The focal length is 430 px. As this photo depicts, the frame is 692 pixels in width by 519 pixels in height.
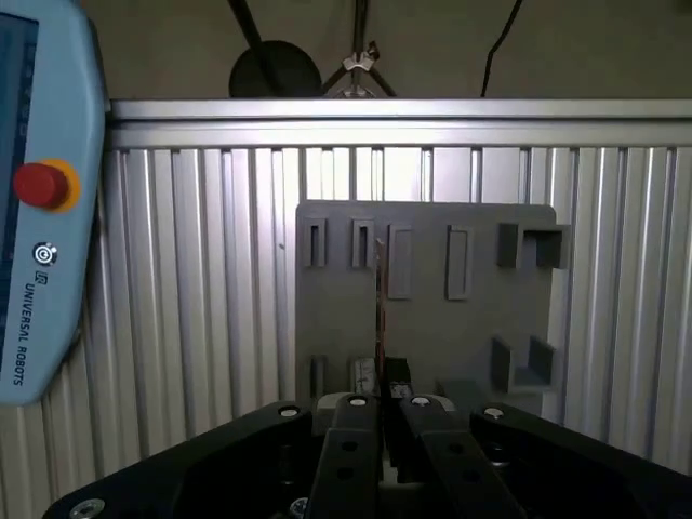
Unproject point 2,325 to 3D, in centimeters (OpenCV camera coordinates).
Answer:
(-25.5, 4.6, 31.3)

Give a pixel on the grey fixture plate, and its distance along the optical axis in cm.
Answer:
[434, 325], 34.4 cm

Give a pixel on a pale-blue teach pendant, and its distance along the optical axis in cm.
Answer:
[43,217], 29.7 cm

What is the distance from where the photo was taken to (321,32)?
1079mm

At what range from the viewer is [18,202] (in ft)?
0.976

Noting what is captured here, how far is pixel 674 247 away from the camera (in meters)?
0.348

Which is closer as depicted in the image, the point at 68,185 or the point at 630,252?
the point at 68,185

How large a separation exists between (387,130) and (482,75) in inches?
35.61

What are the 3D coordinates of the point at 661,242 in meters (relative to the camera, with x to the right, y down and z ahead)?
(0.259, -0.018, 0.348)

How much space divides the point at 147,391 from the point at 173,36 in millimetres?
1029

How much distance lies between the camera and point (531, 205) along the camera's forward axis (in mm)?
336

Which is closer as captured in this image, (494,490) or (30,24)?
(494,490)

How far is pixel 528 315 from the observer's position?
34.5 cm

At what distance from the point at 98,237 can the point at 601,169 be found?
0.407 m

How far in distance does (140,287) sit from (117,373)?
3.03 inches

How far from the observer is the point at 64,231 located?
0.299m

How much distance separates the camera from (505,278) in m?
0.341

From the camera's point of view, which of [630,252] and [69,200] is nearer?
[69,200]

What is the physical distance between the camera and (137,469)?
0.279ft
